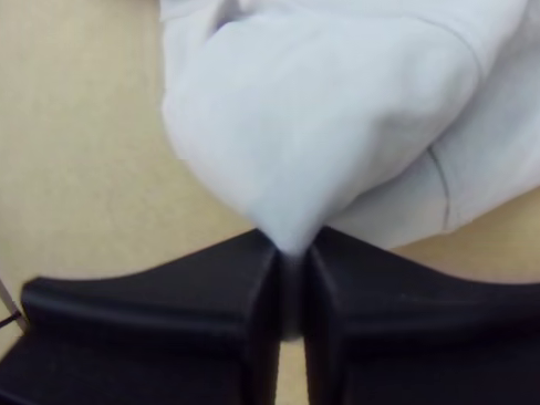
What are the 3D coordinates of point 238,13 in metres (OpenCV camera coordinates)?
(-0.016, -0.086, 0.160)

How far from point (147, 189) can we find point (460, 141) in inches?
6.09

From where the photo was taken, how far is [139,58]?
0.601 feet

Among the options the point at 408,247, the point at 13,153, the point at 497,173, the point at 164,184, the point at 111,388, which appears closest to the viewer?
the point at 111,388

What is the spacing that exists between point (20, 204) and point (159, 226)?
0.394 feet

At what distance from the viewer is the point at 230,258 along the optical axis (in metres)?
0.075

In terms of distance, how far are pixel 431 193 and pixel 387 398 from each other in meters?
0.121

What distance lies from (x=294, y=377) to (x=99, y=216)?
14.3 cm

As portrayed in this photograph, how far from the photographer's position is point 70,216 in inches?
8.47

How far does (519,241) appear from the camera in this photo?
0.512 feet

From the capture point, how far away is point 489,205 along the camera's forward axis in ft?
0.474

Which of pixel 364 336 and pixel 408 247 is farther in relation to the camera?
pixel 408 247

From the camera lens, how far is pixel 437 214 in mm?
145

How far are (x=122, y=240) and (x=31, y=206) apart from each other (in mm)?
81

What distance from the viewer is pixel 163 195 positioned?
0.638 feet

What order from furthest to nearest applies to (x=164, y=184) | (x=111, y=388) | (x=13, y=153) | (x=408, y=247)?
(x=13, y=153) → (x=164, y=184) → (x=408, y=247) → (x=111, y=388)

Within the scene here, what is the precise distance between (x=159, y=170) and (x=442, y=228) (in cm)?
13.9

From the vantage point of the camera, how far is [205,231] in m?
0.193

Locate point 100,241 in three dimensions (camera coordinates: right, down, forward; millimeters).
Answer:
(-101, 27, 212)

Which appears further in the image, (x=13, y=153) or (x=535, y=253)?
(x=13, y=153)

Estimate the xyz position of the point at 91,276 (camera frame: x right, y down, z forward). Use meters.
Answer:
(-0.112, 0.051, 0.220)

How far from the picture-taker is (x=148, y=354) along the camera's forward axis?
42mm
